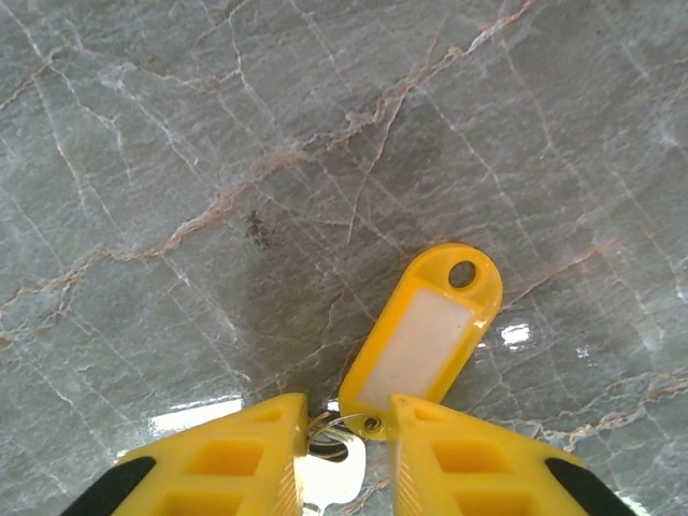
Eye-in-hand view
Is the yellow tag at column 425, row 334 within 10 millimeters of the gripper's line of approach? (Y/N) N.
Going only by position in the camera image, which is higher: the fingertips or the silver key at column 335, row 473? In the camera image, the fingertips appear higher than the silver key at column 335, row 473.
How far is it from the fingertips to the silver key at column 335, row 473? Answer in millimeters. It's 17 millimeters.
